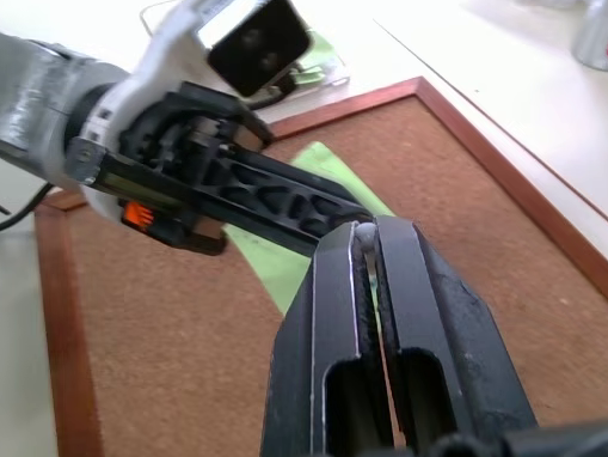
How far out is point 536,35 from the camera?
418 millimetres

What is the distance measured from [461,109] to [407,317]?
32.6cm

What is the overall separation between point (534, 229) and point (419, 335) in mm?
246

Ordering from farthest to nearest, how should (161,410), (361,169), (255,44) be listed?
(361,169) > (161,410) > (255,44)

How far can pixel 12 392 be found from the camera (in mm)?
238

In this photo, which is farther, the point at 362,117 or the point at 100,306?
the point at 362,117

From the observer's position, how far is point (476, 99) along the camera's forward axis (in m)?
0.363

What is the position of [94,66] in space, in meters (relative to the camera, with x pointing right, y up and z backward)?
(-0.086, 0.067, -0.195)

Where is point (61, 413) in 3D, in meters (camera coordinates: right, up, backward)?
(-0.113, -0.086, -0.226)

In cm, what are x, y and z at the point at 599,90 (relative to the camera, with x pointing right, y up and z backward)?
(24.2, 11.3, -36.6)

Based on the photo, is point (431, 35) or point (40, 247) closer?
point (40, 247)

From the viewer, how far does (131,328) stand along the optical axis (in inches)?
9.91

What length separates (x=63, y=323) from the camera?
0.833ft

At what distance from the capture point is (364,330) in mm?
68

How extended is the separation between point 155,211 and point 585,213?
0.860ft

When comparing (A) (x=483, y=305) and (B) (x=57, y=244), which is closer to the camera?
(A) (x=483, y=305)

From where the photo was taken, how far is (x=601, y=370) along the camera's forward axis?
224mm

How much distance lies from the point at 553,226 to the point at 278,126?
19.5 centimetres

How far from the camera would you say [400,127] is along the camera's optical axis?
337 millimetres

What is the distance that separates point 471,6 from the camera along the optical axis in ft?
1.483

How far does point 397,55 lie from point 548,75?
12.9 cm

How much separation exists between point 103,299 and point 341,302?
0.223 meters

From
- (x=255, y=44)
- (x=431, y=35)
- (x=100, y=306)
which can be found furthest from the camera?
(x=431, y=35)
